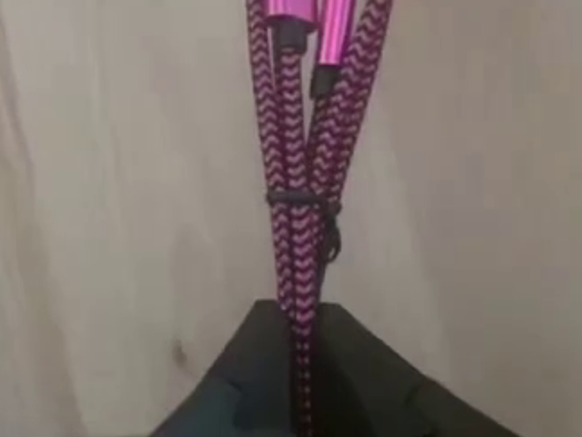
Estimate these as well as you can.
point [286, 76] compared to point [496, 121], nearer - point [286, 76]
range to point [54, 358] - 144 millimetres
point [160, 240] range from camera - 146 millimetres
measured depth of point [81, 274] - 147 millimetres
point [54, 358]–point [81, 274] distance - 23 millimetres
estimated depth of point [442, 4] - 149 millimetres
